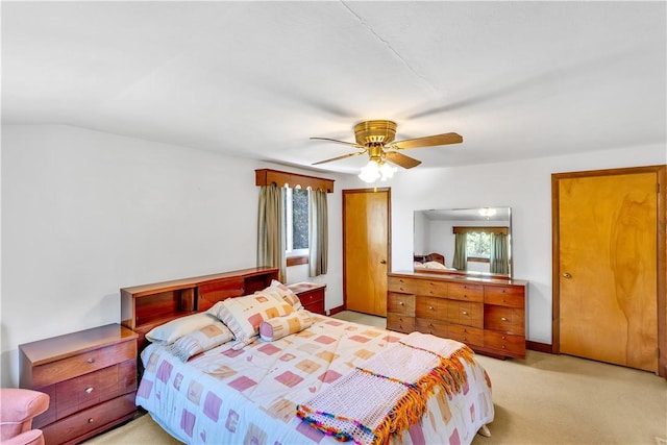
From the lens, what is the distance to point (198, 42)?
130 centimetres

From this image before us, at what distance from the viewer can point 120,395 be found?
242cm

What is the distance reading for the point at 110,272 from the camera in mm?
2756

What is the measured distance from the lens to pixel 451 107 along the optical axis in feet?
6.83

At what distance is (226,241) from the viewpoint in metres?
3.68

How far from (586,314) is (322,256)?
10.8 ft

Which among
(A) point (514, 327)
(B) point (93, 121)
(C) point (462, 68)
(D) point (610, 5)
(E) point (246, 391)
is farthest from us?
(A) point (514, 327)

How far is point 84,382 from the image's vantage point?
2246mm

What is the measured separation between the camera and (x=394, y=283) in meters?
4.36

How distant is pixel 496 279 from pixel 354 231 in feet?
7.33

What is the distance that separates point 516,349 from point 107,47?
4206 mm

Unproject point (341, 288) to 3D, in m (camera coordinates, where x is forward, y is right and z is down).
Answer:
(5.45, 0.13, 1.10)

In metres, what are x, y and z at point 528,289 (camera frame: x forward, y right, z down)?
(3.92, 2.36, 0.80)

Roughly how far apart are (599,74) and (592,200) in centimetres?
250

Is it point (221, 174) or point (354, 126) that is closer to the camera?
point (354, 126)

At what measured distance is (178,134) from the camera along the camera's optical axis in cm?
278

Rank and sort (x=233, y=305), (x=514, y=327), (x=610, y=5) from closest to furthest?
(x=610, y=5) → (x=233, y=305) → (x=514, y=327)

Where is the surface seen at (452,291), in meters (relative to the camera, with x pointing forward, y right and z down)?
(3.93, 1.44, 0.83)

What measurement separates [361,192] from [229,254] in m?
2.43

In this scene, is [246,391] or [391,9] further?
[246,391]

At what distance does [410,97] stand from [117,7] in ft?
4.70

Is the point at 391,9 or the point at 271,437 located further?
the point at 271,437

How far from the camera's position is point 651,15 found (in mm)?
1146
